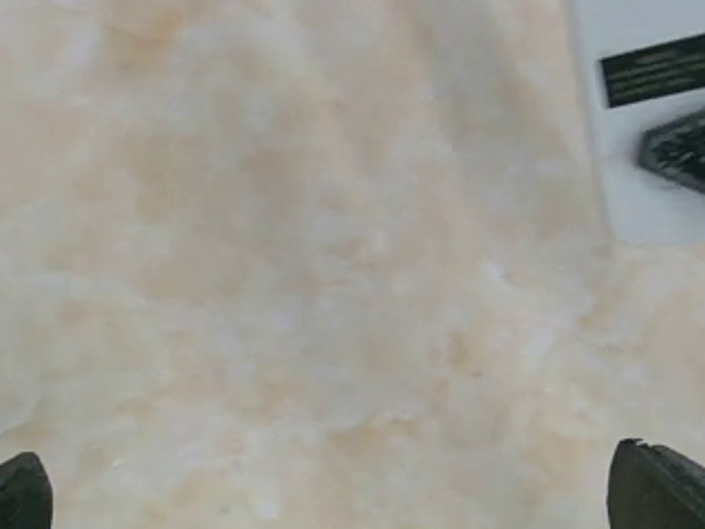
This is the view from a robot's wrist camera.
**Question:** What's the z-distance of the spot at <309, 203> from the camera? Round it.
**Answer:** around 44 centimetres

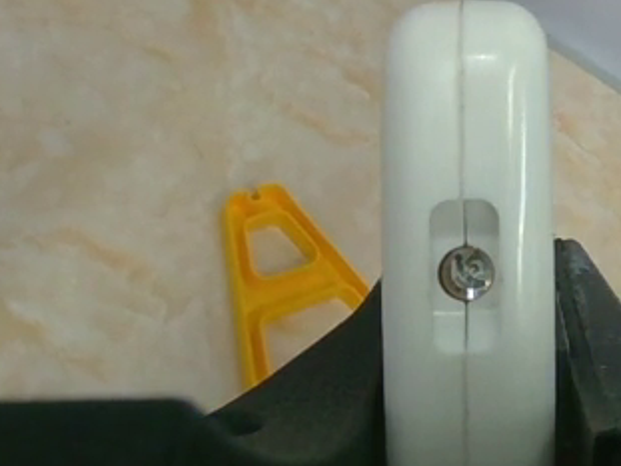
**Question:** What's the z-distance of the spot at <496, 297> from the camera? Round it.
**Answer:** around 8 centimetres

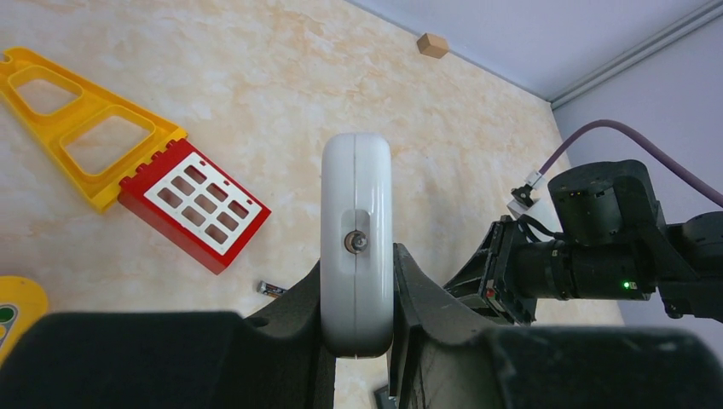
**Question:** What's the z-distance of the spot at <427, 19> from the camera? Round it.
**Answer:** around 64 centimetres

